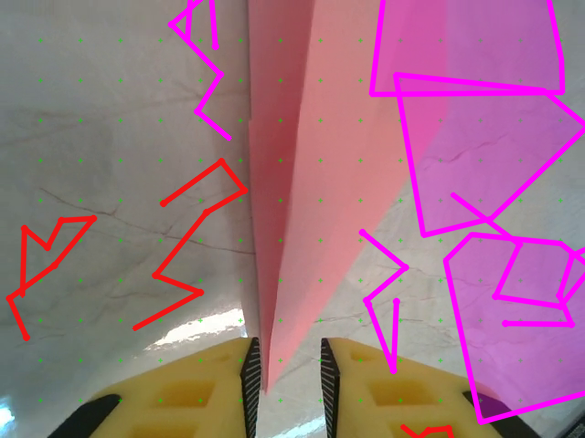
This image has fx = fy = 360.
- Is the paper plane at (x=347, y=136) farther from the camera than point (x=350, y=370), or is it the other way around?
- The paper plane at (x=347, y=136)
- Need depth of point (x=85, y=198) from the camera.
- ~88 millimetres
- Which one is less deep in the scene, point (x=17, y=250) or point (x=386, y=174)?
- Point (x=17, y=250)
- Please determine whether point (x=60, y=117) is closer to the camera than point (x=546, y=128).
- Yep
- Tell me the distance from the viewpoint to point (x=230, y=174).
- ~109 millimetres
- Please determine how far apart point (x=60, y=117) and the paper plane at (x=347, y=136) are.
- ~89 millimetres
